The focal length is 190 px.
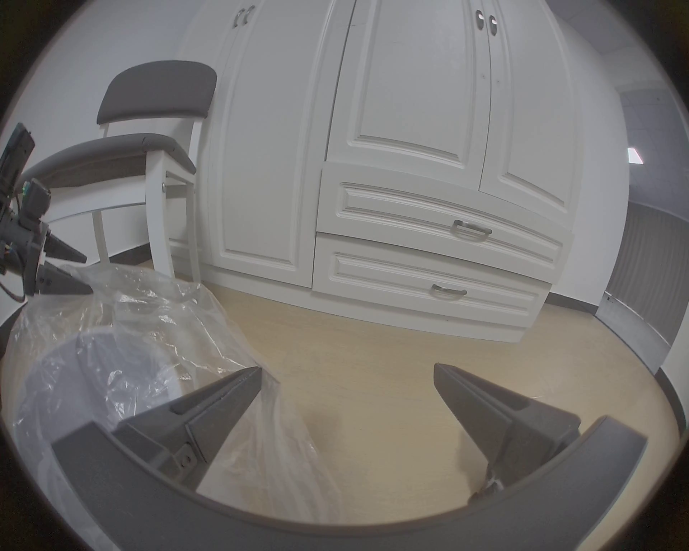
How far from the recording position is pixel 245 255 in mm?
567

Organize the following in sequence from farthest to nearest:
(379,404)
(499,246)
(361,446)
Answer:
(499,246)
(379,404)
(361,446)

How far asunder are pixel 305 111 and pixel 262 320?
23.39 inches

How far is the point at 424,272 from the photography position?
489 millimetres

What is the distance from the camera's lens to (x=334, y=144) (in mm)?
403

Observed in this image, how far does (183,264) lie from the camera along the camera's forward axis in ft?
2.105

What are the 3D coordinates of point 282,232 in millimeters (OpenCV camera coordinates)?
(-179, -125, 514)

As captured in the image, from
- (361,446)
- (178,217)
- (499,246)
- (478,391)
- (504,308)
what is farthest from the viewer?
(178,217)

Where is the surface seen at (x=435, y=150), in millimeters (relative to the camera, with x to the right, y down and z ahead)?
(220, -306, 371)

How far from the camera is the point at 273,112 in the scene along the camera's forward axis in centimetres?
38.4

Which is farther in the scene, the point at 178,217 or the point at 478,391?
the point at 178,217

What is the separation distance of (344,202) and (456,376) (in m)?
0.441

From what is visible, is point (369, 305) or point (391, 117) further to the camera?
point (369, 305)

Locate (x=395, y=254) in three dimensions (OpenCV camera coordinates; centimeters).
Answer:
(13.5, -5.9, 48.1)

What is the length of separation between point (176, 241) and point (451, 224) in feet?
3.211

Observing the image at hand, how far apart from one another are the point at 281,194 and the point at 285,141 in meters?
0.143

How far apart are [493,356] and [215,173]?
106.9 cm

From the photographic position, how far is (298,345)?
45.4 cm

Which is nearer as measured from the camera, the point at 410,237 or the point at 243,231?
the point at 410,237

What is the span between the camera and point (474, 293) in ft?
1.575

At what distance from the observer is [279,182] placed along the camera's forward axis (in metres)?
0.460

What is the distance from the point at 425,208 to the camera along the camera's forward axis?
16.33 inches

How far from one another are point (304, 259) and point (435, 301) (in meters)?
0.402
